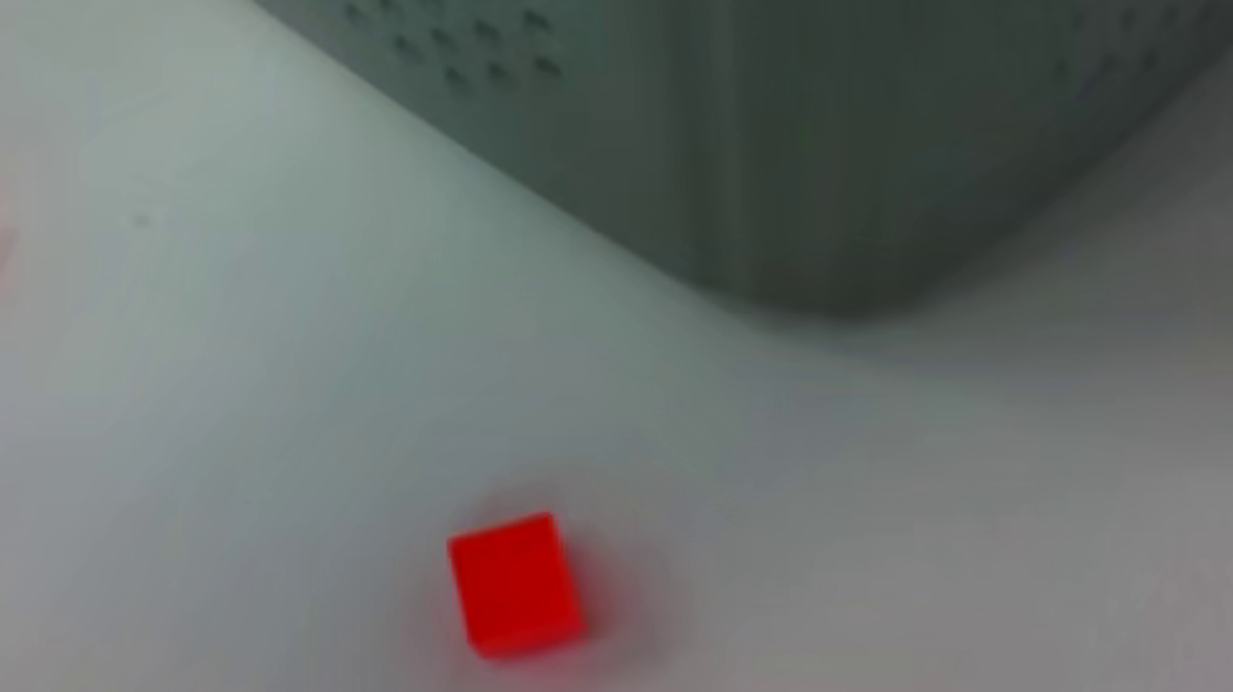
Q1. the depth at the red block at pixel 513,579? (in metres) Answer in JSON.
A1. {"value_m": 0.214}

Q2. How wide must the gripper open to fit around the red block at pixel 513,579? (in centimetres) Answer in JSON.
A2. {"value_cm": 1.6}

